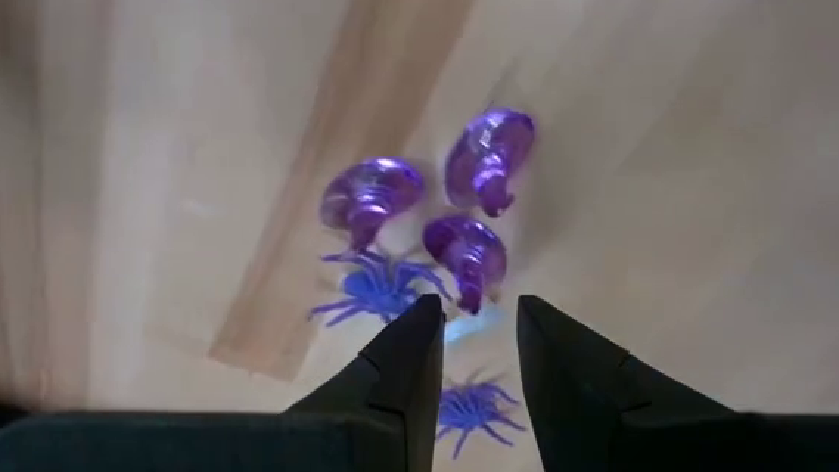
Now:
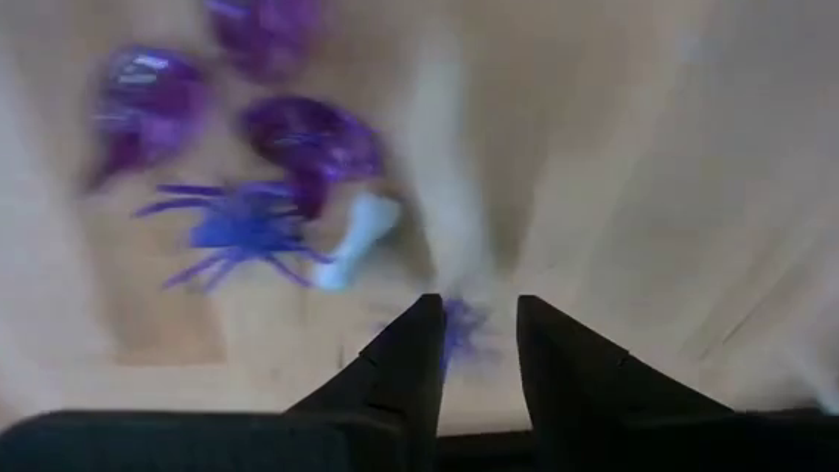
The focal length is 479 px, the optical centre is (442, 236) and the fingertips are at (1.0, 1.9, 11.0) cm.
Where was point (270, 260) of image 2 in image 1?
[384, 318]
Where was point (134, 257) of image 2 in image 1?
[293, 283]
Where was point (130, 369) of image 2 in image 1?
[212, 363]
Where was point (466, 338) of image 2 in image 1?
[488, 422]
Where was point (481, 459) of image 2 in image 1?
out of view
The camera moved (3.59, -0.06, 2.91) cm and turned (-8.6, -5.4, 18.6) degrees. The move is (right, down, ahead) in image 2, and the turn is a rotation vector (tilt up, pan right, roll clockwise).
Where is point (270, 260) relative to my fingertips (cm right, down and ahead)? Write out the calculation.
Same point in image 1: (384, 318)
Lens distortion: small
Corrected for the turn = (384, 318) rotated by (8.6, 5.4, -18.6) degrees = (446, 253)
Shift in x = 446 - 270 = 176 px
Pixels from centre = 446 - 442 = 4 px
Depth = (focal length * move right - pixels from centre * move ahead) / shift = (479 * 3.59 - 4 * 2.91) / 176 = (1719.61 - 11.64) / 176 = 1707.97 / 176 = 9.7 cm
Right of the camera = (x - centre x) * depth / focal length = (270 - 442) * 9.7 / 479 = -3.5 cm
Down from the camera = (y - centre y) * depth / focal length = (260 - 236) * 9.7 / 479 = 0.5 cm
From the fingertips = (right, down, depth) - fingertips = (-3.5, 0.5, 9.7) - (1.0, 1.9, 11.0) = (-4.5, -1.4, -1.3) cm
Would the fingertips close on that exact spot? maybe
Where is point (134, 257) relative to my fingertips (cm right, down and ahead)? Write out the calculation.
Same point in image 1: (293, 283)
Lens distortion: small
Corrected for the turn = (293, 283) rotated by (8.6, 5.4, -18.6) degrees = (352, 248)
Shift in x = 352 - 134 = 218 px
Pixels from centre = 352 - 442 = -90 px
Depth = (focal length * move right - pixels from centre * move ahead) / shift = (479 * 3.59 - (-90) * 2.91) / 218 = (1719.61 - (-261.9)) / 218 = 1981.51 / 218 = 9.1 cm
Right of the camera = (x - centre x) * depth / focal length = (134 - 442) * 9.1 / 479 = -5.9 cm
Down from the camera = (y - centre y) * depth / focal length = (257 - 236) * 9.1 / 479 = 0.4 cm
From the fingertips = (right, down, depth) - fingertips = (-5.9, 0.4, 9.1) - (1.0, 1.9, 11.0) = (-6.9, -1.5, -1.9) cm
Would the fingertips close on that exact spot? no
